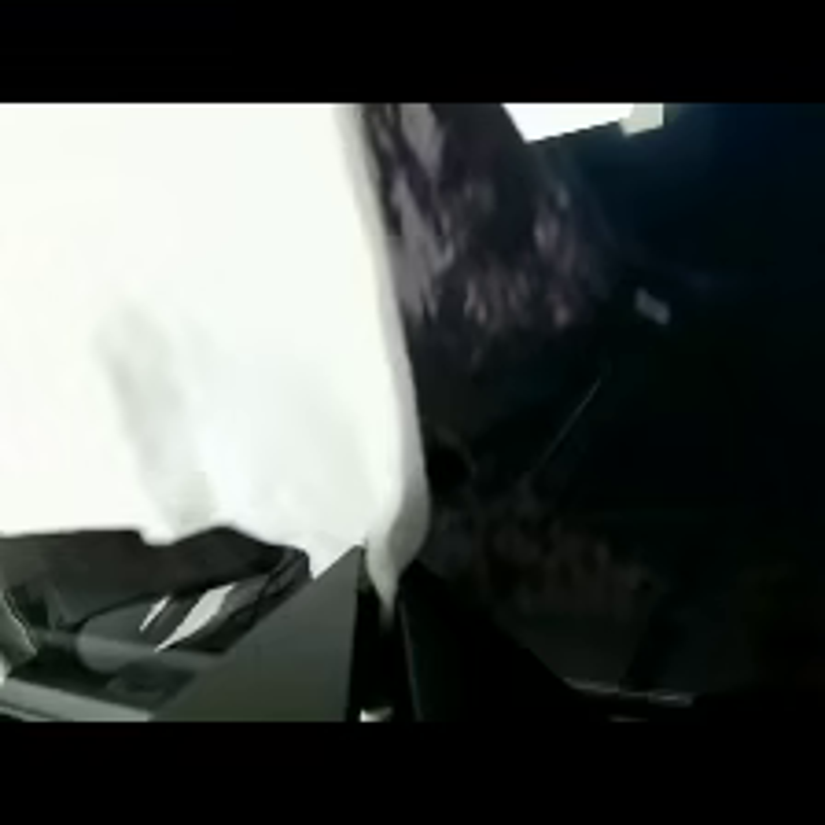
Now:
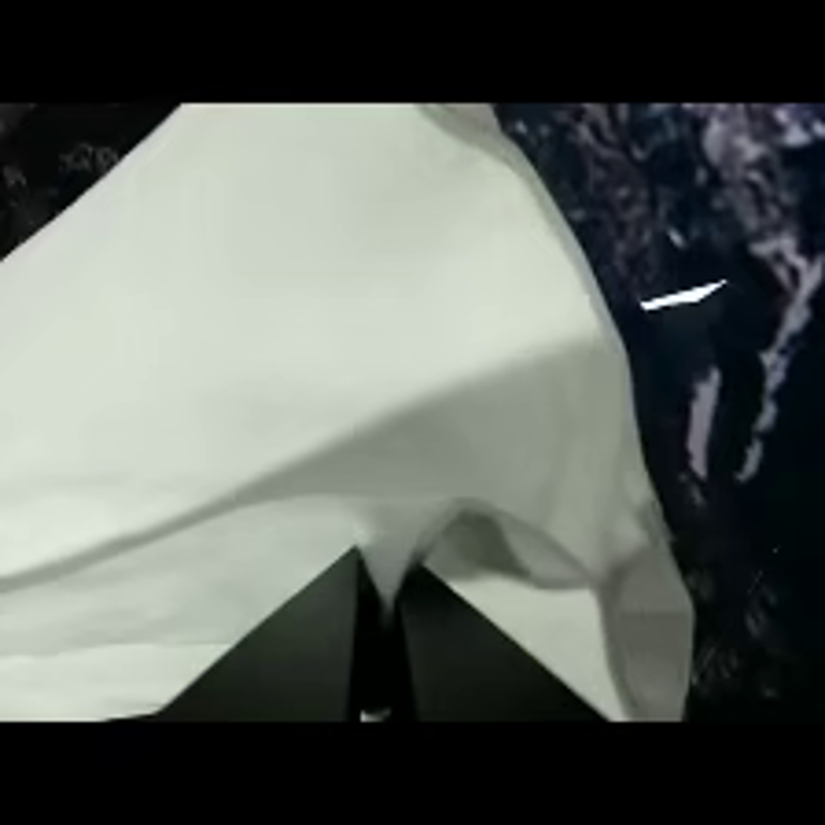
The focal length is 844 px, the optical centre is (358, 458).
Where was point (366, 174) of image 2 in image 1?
out of view
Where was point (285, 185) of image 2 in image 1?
out of view
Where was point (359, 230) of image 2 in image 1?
out of view
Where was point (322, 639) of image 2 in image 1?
on the gripper
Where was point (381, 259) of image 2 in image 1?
out of view
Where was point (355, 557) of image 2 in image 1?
on the gripper
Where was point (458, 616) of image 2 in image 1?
on the gripper
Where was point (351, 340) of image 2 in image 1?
out of view
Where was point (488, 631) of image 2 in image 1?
on the gripper
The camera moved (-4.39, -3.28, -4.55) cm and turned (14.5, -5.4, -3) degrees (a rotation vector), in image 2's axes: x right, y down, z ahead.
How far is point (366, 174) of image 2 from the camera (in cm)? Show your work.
In image 1: out of view, so can't triangulate
Depth ≈ 23.7 cm
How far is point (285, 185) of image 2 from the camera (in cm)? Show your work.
In image 1: out of view, so can't triangulate
Depth ≈ 25.1 cm
